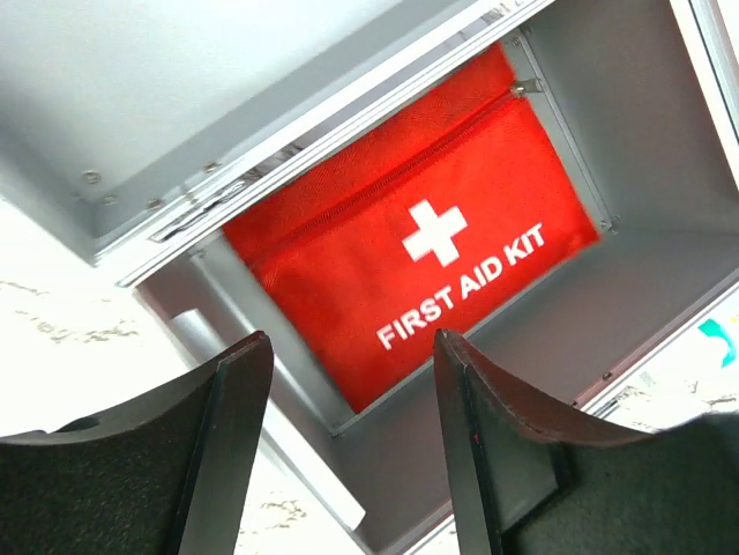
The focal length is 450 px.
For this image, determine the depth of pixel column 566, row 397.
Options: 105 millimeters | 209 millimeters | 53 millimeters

209 millimeters

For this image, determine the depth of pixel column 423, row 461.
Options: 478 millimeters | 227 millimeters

227 millimeters

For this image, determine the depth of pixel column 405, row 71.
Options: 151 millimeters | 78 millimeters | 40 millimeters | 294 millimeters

151 millimeters

